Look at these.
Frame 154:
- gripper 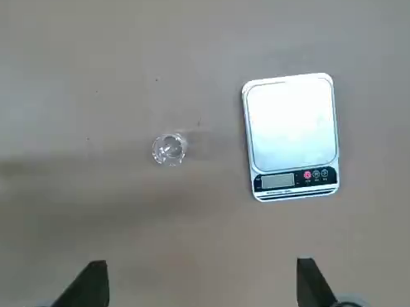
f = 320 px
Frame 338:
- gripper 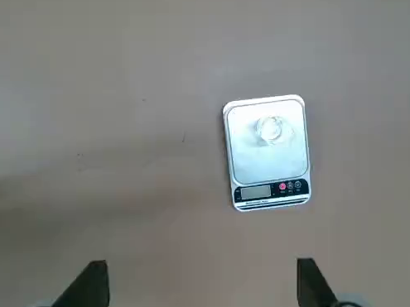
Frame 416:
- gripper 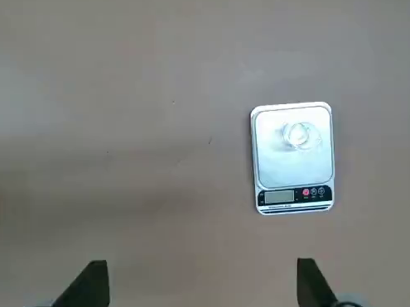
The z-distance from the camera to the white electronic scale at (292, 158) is 0.577 m.
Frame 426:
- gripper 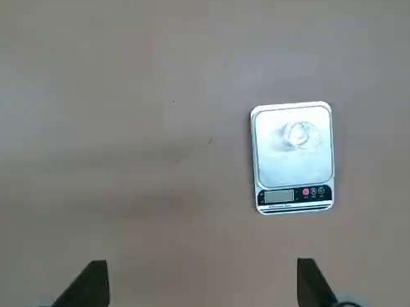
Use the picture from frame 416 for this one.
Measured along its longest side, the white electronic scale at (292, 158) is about 0.206 m.
